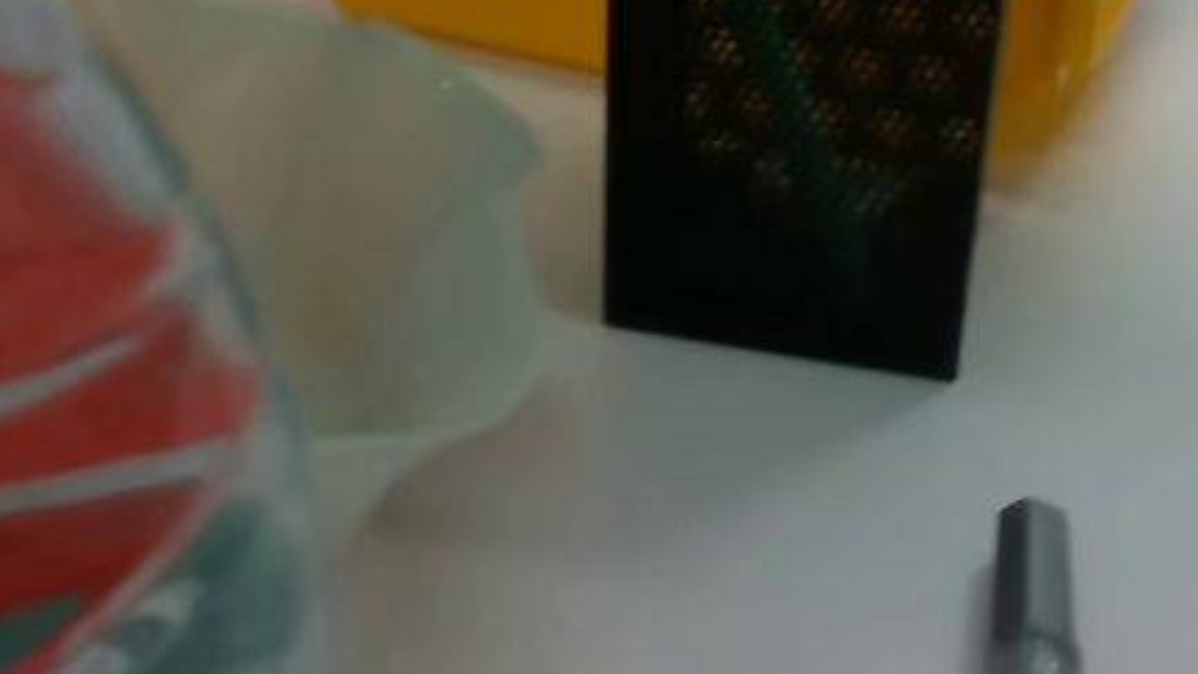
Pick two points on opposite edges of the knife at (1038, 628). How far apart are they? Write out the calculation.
Real span ≈ 1.3 cm
Endpoints: (984, 628), (1075, 628)
Span in the image = 1075 - 984 = 91 px
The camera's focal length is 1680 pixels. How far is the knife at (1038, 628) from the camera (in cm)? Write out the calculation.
Depth = focal length * real span / span in the image = 1680 * 1.3 / 91 = 24.0 cm
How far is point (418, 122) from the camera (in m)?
0.31
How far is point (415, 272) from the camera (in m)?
0.29
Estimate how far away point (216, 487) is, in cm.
11.4
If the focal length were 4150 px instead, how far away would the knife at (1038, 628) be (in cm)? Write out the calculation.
Depth = focal length * real span / span in the image = 4150 * 1.3 / 91 = 59.3 cm
